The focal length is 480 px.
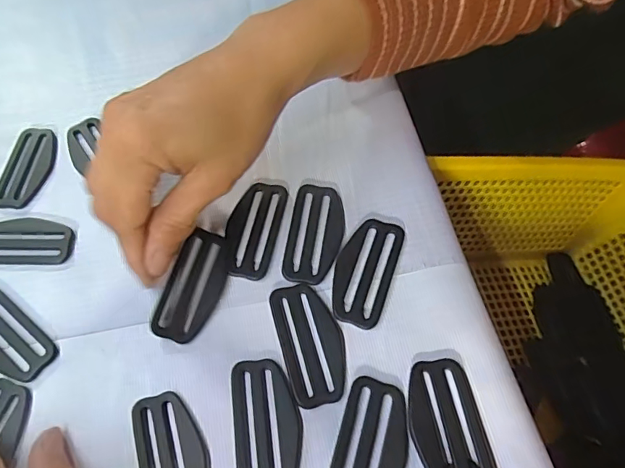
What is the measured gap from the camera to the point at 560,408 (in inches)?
15.18

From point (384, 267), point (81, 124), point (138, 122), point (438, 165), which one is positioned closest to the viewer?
point (138, 122)

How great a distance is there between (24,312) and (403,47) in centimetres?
24.6

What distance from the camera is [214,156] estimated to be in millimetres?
204

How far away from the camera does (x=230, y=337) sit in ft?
0.776

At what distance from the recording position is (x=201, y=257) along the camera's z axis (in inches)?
9.88

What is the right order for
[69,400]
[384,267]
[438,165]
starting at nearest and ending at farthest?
[69,400] < [384,267] < [438,165]

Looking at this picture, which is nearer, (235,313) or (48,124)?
(235,313)

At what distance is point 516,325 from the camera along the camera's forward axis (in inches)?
16.36

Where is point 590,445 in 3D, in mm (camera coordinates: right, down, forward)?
(197, 152, 374)

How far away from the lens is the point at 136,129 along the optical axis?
0.189m

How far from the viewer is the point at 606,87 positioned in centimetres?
101.1

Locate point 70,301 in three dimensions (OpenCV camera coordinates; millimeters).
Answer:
(-128, 36, 241)

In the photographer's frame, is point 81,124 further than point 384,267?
Yes

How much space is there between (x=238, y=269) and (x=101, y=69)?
0.189m

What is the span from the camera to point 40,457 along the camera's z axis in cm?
19.1

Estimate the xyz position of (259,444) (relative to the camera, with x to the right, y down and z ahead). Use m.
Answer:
(-0.024, 0.093, 0.213)

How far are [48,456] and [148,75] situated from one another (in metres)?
0.247

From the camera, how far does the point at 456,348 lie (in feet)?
0.781

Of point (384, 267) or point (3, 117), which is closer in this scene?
point (384, 267)

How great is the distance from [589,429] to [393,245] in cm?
24.0

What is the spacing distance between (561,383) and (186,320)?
12.02 inches

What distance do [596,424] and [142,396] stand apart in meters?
0.336
